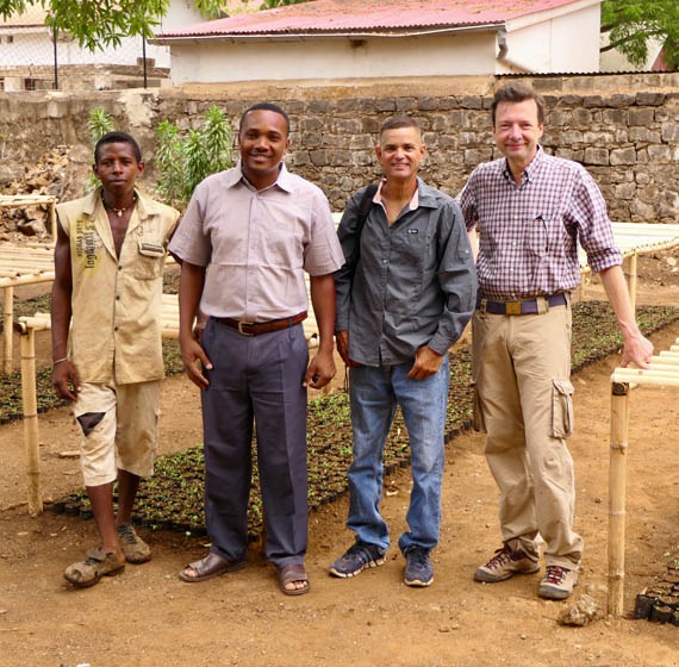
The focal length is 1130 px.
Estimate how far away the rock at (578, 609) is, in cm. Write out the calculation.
Opposite edges: (560, 625), (594, 599)
Physical span ≈ 15.1 cm
Span in the image = √((594 − 560)² + (625 − 599)²) = 43 px
Depth = focal length × physical span / span in the image = 1130 × 15.1 / 43 = 396.8 cm
